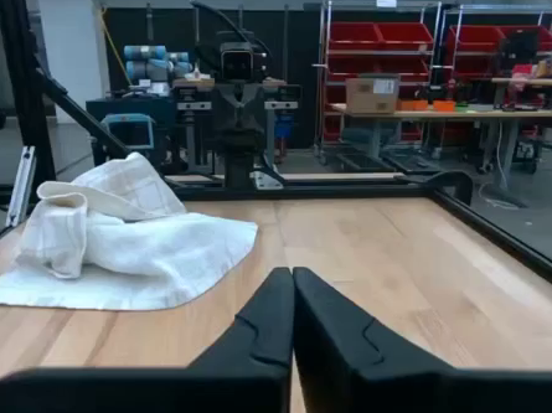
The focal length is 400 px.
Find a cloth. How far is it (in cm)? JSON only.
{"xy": [118, 253], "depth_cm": 45.8}
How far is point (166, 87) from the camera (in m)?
2.37
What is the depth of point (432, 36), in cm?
335.3
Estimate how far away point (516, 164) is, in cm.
359.7
